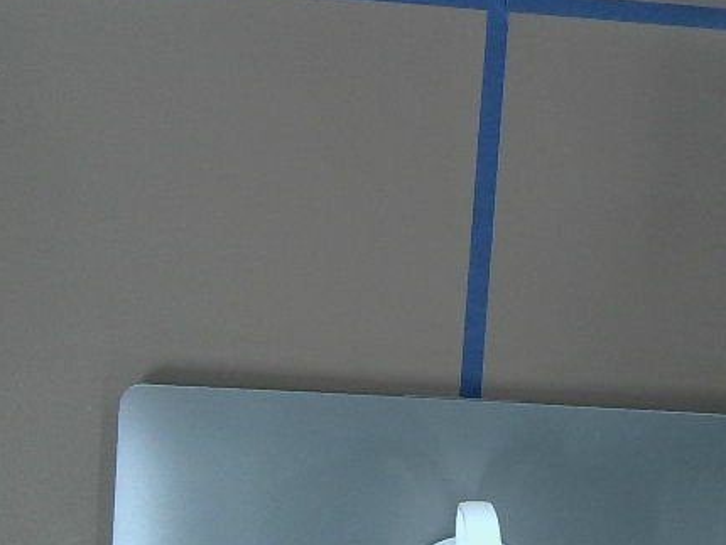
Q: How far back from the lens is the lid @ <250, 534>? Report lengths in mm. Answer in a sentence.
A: The lid @ <250, 534> has a depth from the camera of 353 mm.
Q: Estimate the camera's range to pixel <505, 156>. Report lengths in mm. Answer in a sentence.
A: The camera depth at pixel <505, 156> is 359 mm.
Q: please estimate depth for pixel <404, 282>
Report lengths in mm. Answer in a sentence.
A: The distance between the lens and pixel <404, 282> is 361 mm.
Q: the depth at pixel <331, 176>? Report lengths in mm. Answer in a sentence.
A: From where the picture was taken, pixel <331, 176> is about 360 mm away.
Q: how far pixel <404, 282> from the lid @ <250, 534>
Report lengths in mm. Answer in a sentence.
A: The actual distance between pixel <404, 282> and the lid @ <250, 534> is close to 133 mm.
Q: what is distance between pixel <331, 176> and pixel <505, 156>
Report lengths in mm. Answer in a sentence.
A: The actual distance between pixel <331, 176> and pixel <505, 156> is close to 81 mm.
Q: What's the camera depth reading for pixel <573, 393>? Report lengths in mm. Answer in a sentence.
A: The distance between the lens and pixel <573, 393> is 362 mm.
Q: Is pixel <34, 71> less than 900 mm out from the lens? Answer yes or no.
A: Yes
